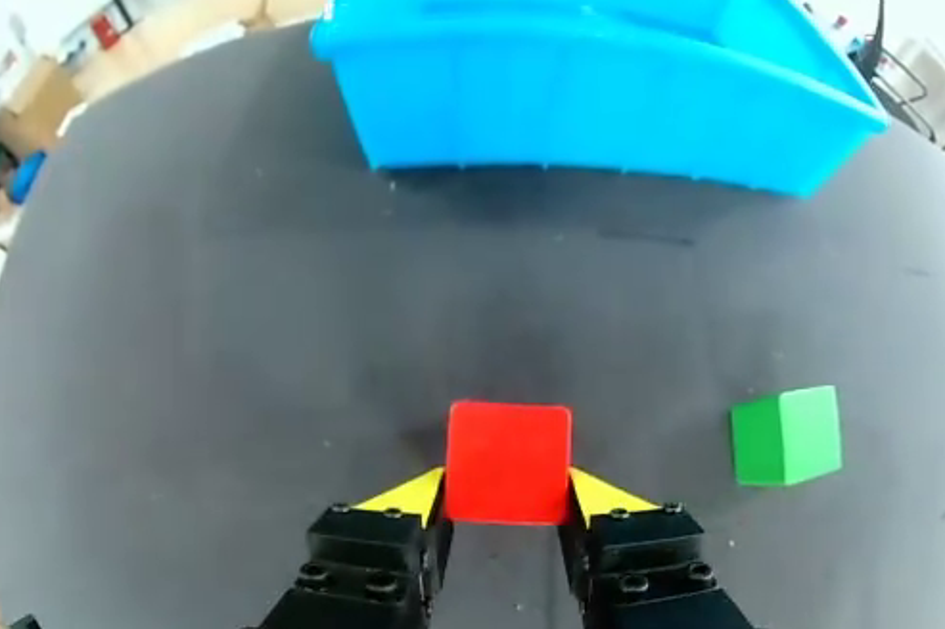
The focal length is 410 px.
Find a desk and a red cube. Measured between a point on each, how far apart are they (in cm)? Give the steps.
Desk: at (165, 428), depth ≈ 11.6 cm
Red cube: at (508, 461), depth ≈ 9.8 cm
Offset across the image ≈ 13.9 cm
Depth offset = 11.6 − 9.8 = 1.8 cm
Distance = √(offset across the image² + depth offset²) = √(13.9² + 1.8²) = 14.0 cm
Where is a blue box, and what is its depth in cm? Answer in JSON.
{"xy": [585, 81], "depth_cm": 11.4}
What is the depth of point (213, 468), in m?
0.114
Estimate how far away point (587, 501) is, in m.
0.087
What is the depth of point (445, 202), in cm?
15.3
